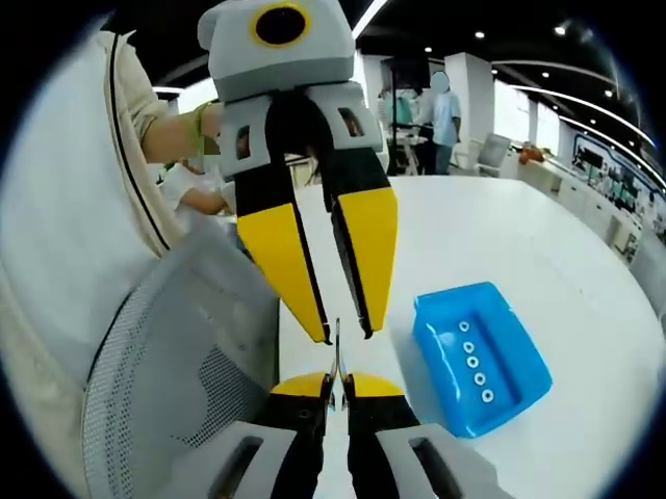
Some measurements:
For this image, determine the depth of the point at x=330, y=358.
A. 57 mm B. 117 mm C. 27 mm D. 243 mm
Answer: D. 243 mm
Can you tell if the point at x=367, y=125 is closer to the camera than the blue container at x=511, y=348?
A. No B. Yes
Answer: B. Yes
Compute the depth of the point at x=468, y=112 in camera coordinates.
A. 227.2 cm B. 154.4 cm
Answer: A. 227.2 cm
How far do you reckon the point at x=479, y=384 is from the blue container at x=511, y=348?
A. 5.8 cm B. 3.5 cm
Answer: A. 5.8 cm
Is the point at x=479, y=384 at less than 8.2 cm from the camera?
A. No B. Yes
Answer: A. No
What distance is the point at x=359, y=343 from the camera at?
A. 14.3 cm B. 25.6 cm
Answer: B. 25.6 cm
